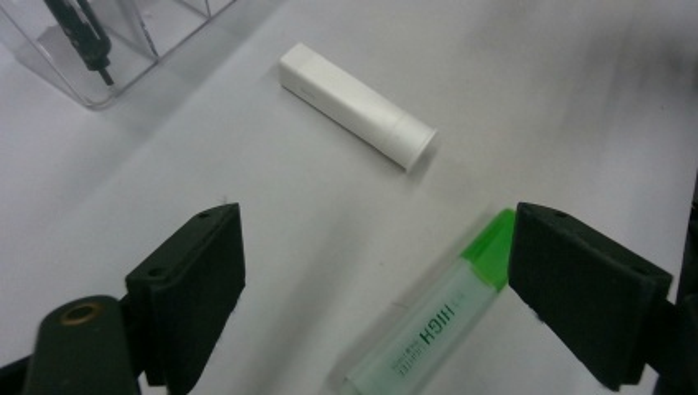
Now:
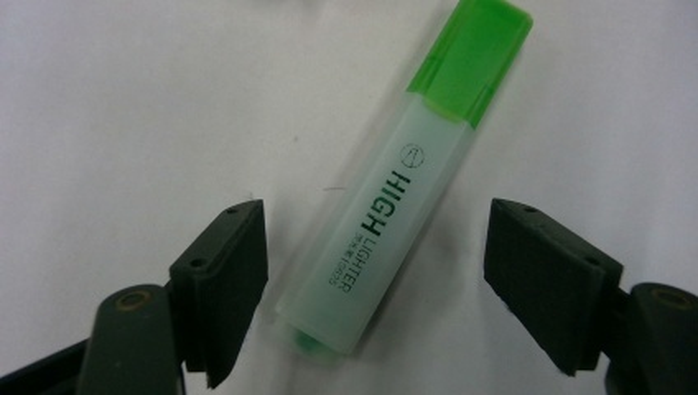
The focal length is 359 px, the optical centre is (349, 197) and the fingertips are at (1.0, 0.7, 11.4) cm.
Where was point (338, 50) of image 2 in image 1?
[420, 216]
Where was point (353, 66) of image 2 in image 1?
[427, 229]
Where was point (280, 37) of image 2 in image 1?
[387, 197]
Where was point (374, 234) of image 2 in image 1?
[426, 342]
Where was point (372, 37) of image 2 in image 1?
[442, 215]
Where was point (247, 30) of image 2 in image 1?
[368, 187]
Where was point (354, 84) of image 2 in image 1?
[425, 241]
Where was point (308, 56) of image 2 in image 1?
[401, 215]
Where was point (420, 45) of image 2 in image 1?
[471, 230]
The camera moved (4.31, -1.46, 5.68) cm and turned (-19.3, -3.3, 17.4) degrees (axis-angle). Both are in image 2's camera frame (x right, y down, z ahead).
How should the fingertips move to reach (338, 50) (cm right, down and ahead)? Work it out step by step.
Match in image 1: (420, 216)
Lens distortion: small
Without the rotation = (420, 216) rotated by (19.3, 3.3, -17.4) degrees = (429, 66)
Shift in x = 429 - 338 = 91 px
Pixels from centre = 429 - 349 = 80 px
Depth = (focal length * move right - pixels from centre * move ahead) / shift = (359 * 4.31 - 80 * 5.68) / 91 = (1547.29 - 454.4) / 91 = 1092.89 / 91 = 12.0 cm
Right of the camera = (x - centre x) * depth / focal length = (338 - 349) * 12.0 / 359 = -0.4 cm
Down from the camera = (y - centre y) * depth / focal length = (50 - 197) * 12.0 / 359 = -4.9 cm
Offset = (right, down, depth) - fingertips = (-0.4, -4.9, 12.0) - (1.0, 0.7, 11.4) = (-1.4, -5.6, 0.6) cm
Between the fingers? no
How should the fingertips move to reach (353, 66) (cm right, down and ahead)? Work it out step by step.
Match in image 1: (427, 229)
Lens distortion: small
Without the rotation = (427, 229) rotated by (19.3, 3.3, -17.4) degrees = (440, 78)
Shift in x = 440 - 353 = 87 px
Pixels from centre = 440 - 349 = 91 px
Depth = (focal length * move right - pixels from centre * move ahead) / shift = (359 * 4.31 - 91 * 5.68) / 87 = (1547.29 - 516.88) / 87 = 1030.41 / 87 = 11.8 cm
Right of the camera = (x - centre x) * depth / focal length = (353 - 349) * 11.8 / 359 = 0.1 cm
Down from the camera = (y - centre y) * depth / focal length = (66 - 197) * 11.8 / 359 = -4.3 cm
Offset = (right, down, depth) - fingertips = (0.1, -4.3, 11.8) - (1.0, 0.7, 11.4) = (-0.9, -5.0, 0.4) cm
Between the fingers? no
